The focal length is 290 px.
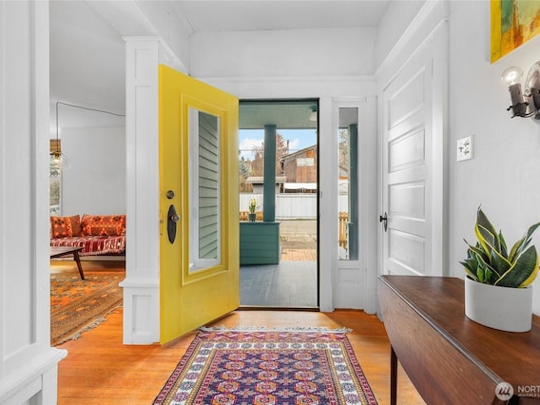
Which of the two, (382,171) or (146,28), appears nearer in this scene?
(146,28)

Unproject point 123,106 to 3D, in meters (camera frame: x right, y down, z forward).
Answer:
(-2.42, -1.58, 4.91)

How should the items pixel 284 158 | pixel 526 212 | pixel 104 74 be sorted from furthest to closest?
pixel 284 158
pixel 104 74
pixel 526 212

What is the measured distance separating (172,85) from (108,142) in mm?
4444

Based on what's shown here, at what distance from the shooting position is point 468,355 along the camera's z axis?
0.70 meters

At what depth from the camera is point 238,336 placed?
2.29m

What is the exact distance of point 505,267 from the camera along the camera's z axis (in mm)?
841

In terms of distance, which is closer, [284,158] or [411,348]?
[411,348]

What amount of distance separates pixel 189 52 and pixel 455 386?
3.05m

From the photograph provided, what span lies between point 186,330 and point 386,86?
100 inches

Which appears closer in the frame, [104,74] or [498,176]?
[498,176]

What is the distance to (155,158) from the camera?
84.7 inches

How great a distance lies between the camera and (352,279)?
9.22ft

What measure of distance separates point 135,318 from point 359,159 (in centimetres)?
231

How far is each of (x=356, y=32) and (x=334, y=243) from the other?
198cm

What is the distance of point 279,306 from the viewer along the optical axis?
9.48 ft

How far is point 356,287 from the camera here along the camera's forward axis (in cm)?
280

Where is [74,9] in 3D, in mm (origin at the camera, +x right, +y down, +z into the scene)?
(-1492, -1480, 2286)

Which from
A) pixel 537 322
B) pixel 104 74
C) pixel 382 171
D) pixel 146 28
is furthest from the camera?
pixel 104 74

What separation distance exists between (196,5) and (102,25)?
800mm

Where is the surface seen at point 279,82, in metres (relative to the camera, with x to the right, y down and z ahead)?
(0.10, -1.13, 2.76)

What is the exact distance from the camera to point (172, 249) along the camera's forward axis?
2.14m

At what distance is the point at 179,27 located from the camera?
254 cm
